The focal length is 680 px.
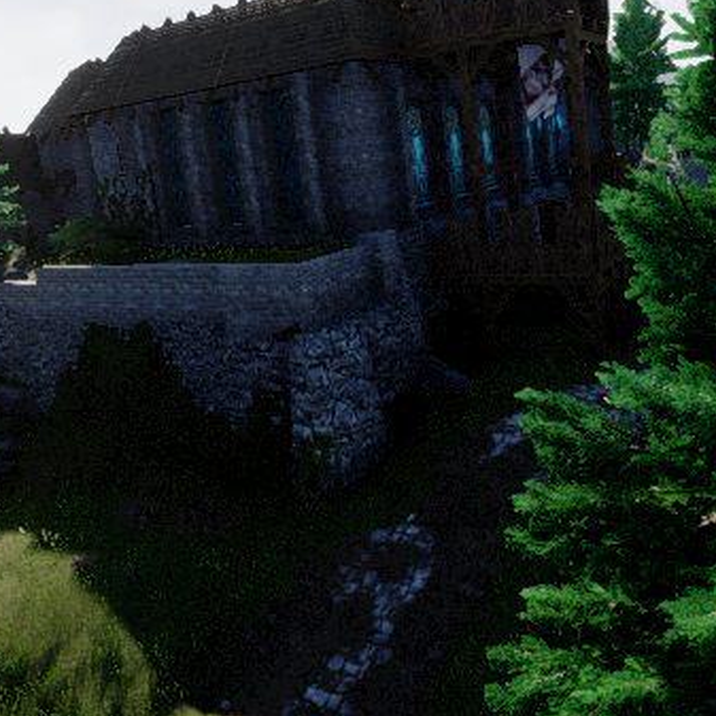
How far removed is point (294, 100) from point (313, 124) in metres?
1.22

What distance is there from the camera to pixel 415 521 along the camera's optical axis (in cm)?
1710

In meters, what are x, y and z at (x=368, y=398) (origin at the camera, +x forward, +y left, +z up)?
(19.73, -0.39, -0.98)

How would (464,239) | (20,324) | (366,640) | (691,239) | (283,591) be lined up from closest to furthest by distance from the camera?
1. (691,239)
2. (366,640)
3. (283,591)
4. (464,239)
5. (20,324)

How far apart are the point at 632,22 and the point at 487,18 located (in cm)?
2360

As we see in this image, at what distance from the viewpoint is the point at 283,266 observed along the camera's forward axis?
19670 mm

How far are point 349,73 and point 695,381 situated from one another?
19682 millimetres

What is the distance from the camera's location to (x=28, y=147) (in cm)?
3900

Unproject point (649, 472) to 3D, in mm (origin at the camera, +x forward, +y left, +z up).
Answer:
(5595, -2418, -920)

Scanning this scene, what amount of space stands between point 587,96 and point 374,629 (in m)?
36.1

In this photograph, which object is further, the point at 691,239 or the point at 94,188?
the point at 94,188

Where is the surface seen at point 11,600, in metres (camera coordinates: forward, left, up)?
(19.62, 8.47, -5.76)

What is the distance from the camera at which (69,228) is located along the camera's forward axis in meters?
33.6

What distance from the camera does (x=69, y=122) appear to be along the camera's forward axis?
100ft

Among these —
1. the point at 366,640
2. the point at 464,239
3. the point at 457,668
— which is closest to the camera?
the point at 457,668

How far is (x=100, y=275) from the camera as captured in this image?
25155 mm

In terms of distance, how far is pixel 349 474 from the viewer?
63.3 ft

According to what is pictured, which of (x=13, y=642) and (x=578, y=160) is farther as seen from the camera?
(x=578, y=160)

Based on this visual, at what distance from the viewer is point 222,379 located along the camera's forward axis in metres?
22.4

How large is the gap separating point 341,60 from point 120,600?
16.2 meters

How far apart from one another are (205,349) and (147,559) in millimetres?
6378

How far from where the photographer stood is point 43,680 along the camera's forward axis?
56.1 feet

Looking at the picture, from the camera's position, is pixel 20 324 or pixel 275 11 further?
pixel 20 324
